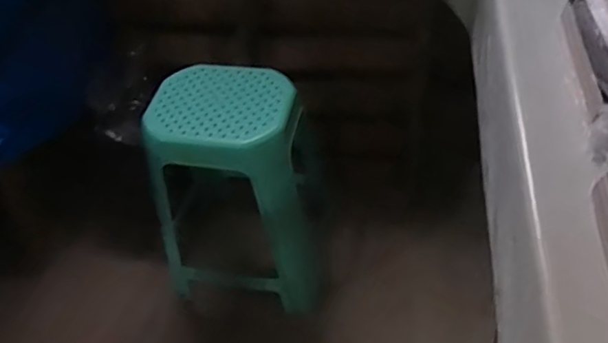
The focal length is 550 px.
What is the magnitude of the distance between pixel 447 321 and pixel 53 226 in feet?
3.588

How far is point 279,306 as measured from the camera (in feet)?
4.713

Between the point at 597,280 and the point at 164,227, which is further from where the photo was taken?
the point at 164,227

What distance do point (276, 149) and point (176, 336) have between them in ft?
2.045

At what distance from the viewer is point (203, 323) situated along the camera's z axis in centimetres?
143.2

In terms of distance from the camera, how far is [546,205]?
26.73 inches

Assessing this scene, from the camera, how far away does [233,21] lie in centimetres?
149.6

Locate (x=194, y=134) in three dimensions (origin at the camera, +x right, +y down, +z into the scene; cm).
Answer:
(-22.2, -7.5, 111.4)

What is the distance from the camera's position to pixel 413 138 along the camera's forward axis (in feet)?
5.003

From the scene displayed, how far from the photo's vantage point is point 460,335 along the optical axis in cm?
131.5

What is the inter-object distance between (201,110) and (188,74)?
0.122 meters

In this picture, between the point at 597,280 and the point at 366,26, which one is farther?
the point at 366,26

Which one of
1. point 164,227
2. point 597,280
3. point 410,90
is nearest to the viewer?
point 597,280

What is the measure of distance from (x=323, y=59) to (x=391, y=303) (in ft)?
2.206

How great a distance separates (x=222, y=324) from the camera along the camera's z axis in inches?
56.24

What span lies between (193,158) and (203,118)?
89mm

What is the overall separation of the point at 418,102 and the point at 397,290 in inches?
20.13

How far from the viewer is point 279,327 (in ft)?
4.655

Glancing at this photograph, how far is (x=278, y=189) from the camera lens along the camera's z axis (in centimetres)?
120.7

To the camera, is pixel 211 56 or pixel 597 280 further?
pixel 211 56

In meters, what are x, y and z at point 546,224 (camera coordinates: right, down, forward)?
(0.293, 0.064, 0.661)

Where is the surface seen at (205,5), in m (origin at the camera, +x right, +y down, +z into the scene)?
(-0.263, -0.444, 1.466)

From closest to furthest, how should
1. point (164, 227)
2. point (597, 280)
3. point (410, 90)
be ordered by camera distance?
1. point (597, 280)
2. point (164, 227)
3. point (410, 90)
